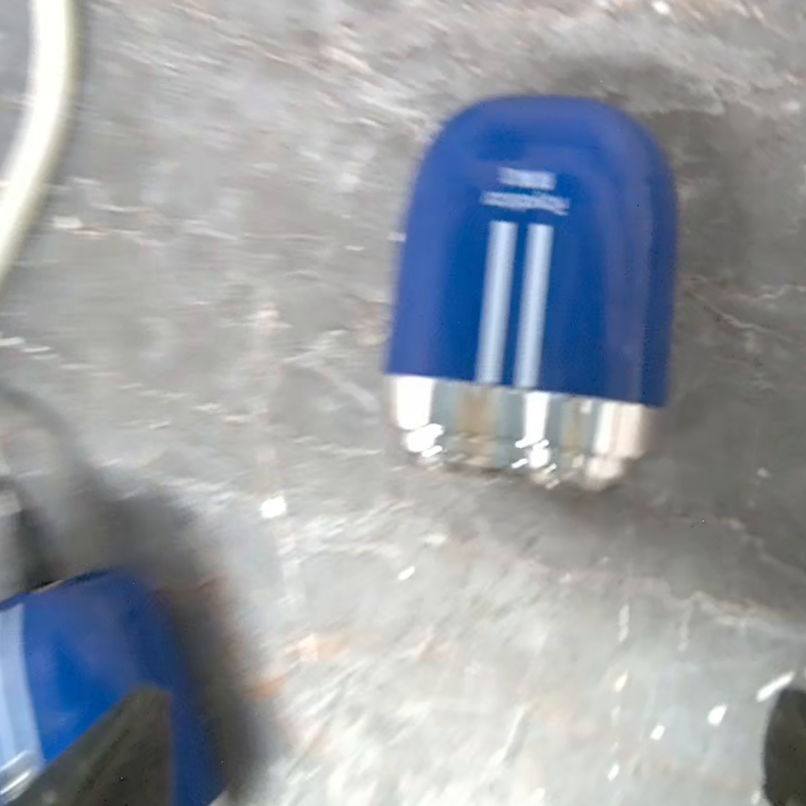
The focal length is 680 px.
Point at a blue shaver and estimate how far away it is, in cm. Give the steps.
Pixel: (536, 259)
Edges: (517, 470), (558, 97)
Span in pixels = sqrt((558 - 517)**2 + (470 - 97)**2) = 375 px
Actual span ~ 6.7 cm
Distance from the camera = focal length * actual span / span in pixels = 680 * 6.7 / 375 = 12.1 cm
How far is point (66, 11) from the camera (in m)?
0.190
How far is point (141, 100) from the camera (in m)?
0.185
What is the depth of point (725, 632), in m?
0.144
